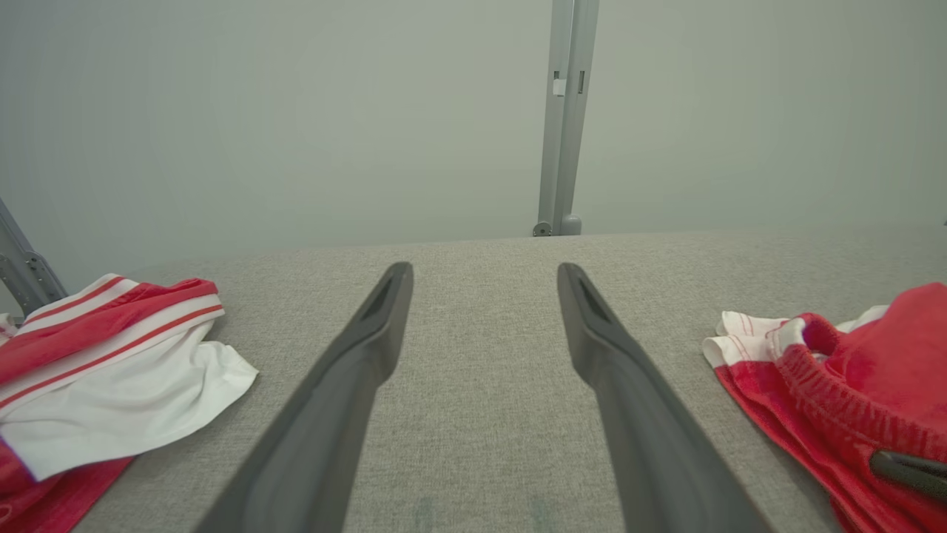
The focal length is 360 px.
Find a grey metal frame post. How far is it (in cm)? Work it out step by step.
Pixel: (566, 118)
Edge pixels: (544, 116), (584, 119)
Size in pixels = sqrt((584 - 544)**2 + (119 - 116)**2) = 40 px
Actual size ~ 7.1 cm
Depth = focal length * actual size / size in pixels = 360 * 7.1 / 40 = 63.9 cm
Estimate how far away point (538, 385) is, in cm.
20.7
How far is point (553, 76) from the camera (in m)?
0.575
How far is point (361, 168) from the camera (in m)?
0.620
